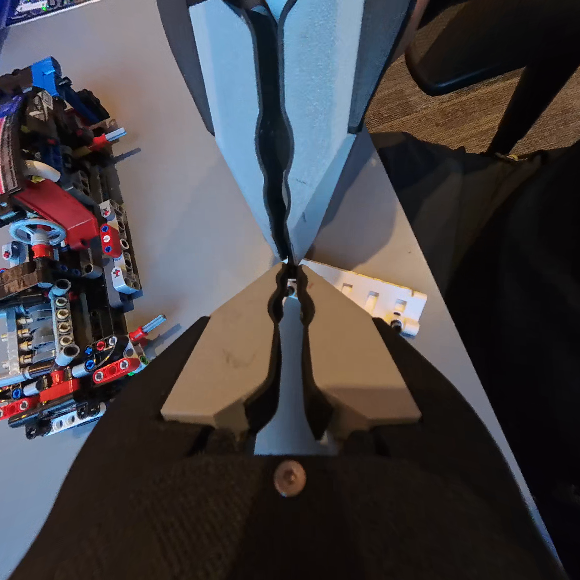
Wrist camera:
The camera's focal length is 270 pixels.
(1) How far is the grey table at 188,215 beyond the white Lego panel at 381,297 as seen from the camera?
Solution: 43 millimeters
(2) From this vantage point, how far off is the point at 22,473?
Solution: 173 millimeters
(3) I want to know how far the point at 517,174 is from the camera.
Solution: 260 millimeters
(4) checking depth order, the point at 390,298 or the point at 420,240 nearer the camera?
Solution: the point at 390,298
